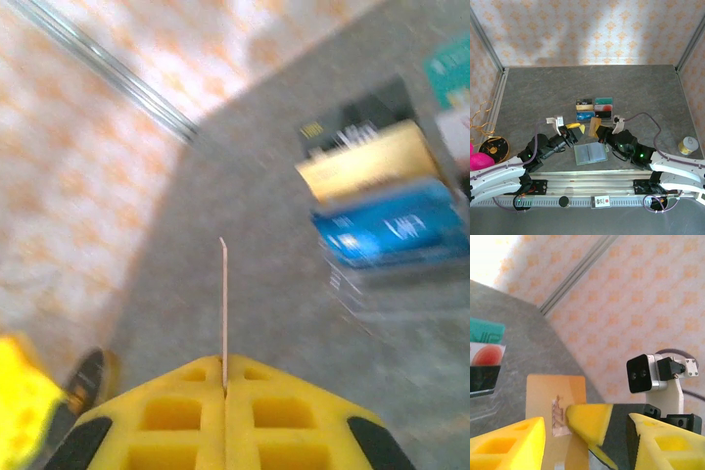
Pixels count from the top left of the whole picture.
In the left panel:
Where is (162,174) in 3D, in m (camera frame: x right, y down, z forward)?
(-0.162, -0.135, 0.856)

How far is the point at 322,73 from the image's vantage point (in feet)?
1.782

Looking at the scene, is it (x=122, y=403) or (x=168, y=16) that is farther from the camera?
(x=168, y=16)

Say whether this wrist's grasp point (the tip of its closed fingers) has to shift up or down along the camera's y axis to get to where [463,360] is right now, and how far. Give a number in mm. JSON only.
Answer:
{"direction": "down", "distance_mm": 41}

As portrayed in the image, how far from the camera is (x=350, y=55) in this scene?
0.510m

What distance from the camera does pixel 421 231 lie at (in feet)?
0.792

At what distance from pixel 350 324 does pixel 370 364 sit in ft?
0.121

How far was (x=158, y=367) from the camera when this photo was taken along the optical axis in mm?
473

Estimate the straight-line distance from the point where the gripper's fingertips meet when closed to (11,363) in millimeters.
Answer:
80

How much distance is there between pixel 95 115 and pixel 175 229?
0.324m

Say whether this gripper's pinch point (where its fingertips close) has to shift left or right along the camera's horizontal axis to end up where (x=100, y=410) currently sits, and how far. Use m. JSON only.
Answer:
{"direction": "left", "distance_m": 0.022}

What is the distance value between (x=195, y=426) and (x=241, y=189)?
483 millimetres

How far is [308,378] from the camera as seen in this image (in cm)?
30.8

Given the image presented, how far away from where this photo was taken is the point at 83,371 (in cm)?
58.2

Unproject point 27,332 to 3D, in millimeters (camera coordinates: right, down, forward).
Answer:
(-350, 164, 637)

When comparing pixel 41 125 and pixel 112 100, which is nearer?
pixel 41 125

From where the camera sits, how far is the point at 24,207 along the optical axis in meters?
0.661

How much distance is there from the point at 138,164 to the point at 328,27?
453mm

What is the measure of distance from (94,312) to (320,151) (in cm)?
57.6

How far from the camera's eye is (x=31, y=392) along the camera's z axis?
12.6 centimetres

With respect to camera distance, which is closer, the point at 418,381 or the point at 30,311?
the point at 418,381

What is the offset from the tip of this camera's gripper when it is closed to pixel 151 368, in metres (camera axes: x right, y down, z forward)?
(-0.105, 0.135, 0.390)

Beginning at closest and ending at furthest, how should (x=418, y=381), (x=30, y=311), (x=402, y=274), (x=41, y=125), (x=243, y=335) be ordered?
(x=418, y=381) → (x=402, y=274) → (x=243, y=335) → (x=30, y=311) → (x=41, y=125)

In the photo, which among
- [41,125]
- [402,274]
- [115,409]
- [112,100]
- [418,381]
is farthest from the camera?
[112,100]

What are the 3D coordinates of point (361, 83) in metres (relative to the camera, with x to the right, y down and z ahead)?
(0.152, -0.183, 0.459)

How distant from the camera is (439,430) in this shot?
0.224 m

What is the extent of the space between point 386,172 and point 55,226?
616mm
